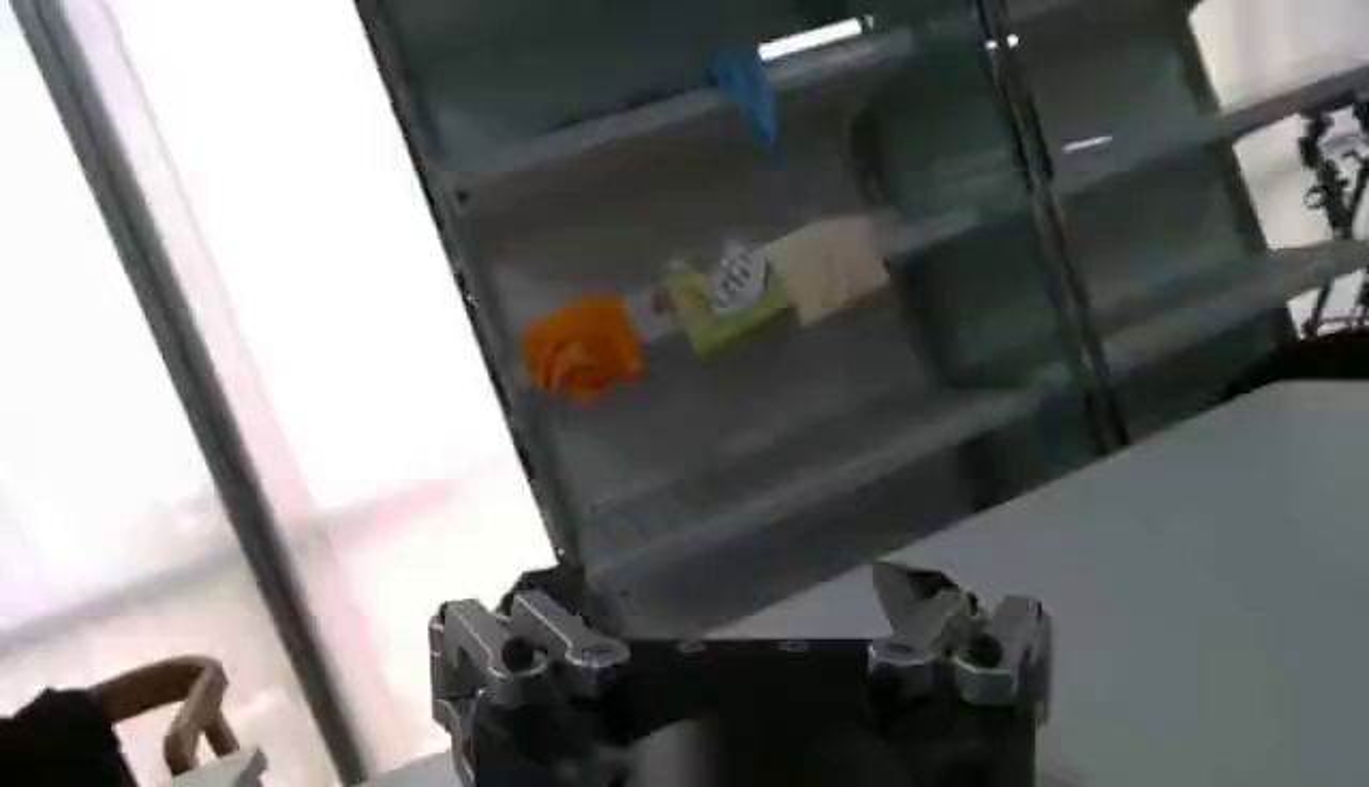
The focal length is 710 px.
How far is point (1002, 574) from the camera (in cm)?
57.3
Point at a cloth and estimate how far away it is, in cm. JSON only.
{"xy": [58, 741], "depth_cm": 134.8}
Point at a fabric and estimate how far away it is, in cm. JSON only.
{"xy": [824, 257], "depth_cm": 122.7}
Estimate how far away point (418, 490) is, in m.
1.670
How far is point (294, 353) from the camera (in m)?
1.621
